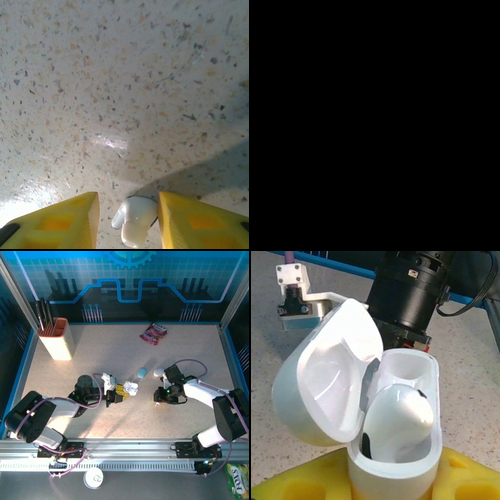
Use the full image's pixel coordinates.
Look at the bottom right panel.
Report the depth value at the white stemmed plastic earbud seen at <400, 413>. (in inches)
3 inches
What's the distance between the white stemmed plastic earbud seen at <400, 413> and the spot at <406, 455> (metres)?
0.01 metres
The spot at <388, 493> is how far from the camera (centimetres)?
7 centimetres
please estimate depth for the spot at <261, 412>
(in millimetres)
294 millimetres
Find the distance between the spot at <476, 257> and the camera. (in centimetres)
63 centimetres
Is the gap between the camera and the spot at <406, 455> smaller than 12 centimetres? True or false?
True
